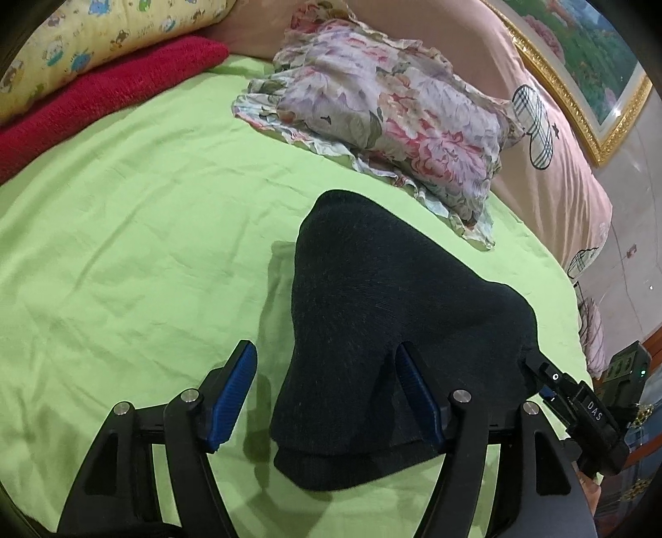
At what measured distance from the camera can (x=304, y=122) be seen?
29.8cm

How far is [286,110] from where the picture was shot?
0.289 metres

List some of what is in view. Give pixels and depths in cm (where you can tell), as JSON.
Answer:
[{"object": "light green sheet", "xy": [124, 232], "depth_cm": 13.3}, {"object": "dark grey knitted pants", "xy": [372, 315], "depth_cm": 11.8}, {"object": "pink padded headboard", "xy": [550, 178]}, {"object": "frilly flowered pillow", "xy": [393, 120], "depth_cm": 28.9}]

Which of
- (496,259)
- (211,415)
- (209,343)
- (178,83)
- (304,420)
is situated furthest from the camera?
(496,259)

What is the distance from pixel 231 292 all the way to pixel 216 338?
3.2 cm

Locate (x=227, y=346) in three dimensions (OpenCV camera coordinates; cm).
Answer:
(-5.6, 4.0, 13.6)

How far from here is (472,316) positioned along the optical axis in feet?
0.514

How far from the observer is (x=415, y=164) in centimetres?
31.8

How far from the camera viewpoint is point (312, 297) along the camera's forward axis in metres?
0.123

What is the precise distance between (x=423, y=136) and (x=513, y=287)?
0.988ft

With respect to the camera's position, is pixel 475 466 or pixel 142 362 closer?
pixel 475 466

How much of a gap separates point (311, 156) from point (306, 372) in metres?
0.254

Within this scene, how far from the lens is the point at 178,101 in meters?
0.229

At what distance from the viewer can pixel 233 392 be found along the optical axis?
0.268 ft

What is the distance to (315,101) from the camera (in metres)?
0.282

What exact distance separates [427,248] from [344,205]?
0.058m

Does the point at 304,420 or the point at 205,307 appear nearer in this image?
the point at 304,420

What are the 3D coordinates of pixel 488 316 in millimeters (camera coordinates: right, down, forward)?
(124, 30, 165)
